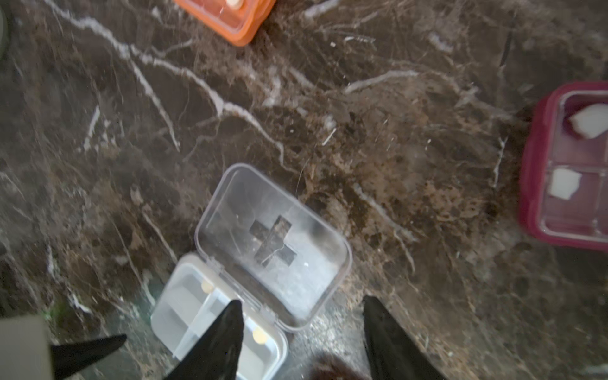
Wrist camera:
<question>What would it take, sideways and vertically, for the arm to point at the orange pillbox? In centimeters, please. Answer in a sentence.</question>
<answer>Move the gripper 4.4 centimetres to the left and 11.8 centimetres up.</answer>
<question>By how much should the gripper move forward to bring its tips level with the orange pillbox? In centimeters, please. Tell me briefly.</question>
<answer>Roughly 10.0 centimetres ahead of the tips.</answer>
